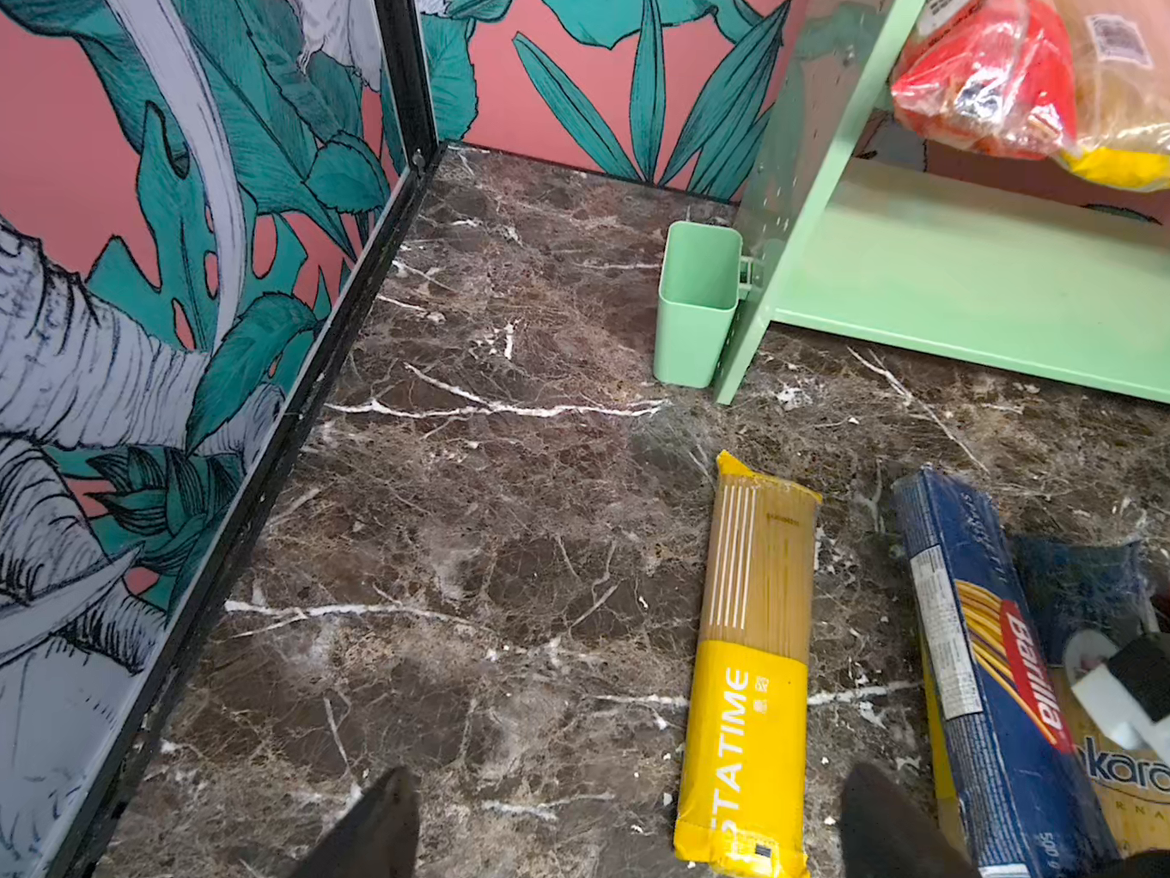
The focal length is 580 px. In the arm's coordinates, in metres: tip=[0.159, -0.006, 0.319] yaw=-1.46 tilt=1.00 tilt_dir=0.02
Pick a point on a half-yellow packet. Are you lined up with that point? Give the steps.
Half-yellow packet: at (747, 709)
Where the gripper would land if lowered vertically: (551, 824)
Error right in the image ≈ 0.124 m
Error up in the image ≈ 0.060 m
Image right, in the arm's axes = (cos(yaw), sin(yaw)) = (cos(-1.46), sin(-1.46)) = (0.111, -0.994)
Image up, in the arm's axes = (-sin(yaw), cos(yaw)) = (0.994, 0.111)
Move = error right * image right + error up * image up = 0.124 * (0.111, -0.994) + 0.060 * (0.994, 0.111) = (0.073, -0.117) m
Goal = tip + move = (0.159, -0.006) + (0.073, -0.117) = (0.232, -0.123) m
Distance to move = sqrt(0.073^2 + (-0.117)^2) = 0.138 m
Lined up (within 0.02 m)? 0.138 >= 0.02, so no
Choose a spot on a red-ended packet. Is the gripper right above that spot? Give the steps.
Red-ended packet: at (982, 86)
Where the gripper would land if lowered vertically: (551, 824)
Error right in the image ≈ 0.155 m
Error up in the image ≈ 0.242 m
Image right, in the arm's axes = (cos(yaw), sin(yaw)) = (cos(-1.46), sin(-1.46)) = (0.111, -0.994)
Image up, in the arm's axes = (-sin(yaw), cos(yaw)) = (0.994, 0.111)
Move = error right * image right + error up * image up = 0.155 * (0.111, -0.994) + 0.242 * (0.994, 0.111) = (0.258, -0.127) m
Goal = tip + move = (0.159, -0.006) + (0.258, -0.127) = (0.417, -0.133) m
Distance to move = sqrt(0.258^2 + (-0.127)^2) = 0.288 m
Lined up (within 0.02 m)? 0.288 >= 0.02, so no
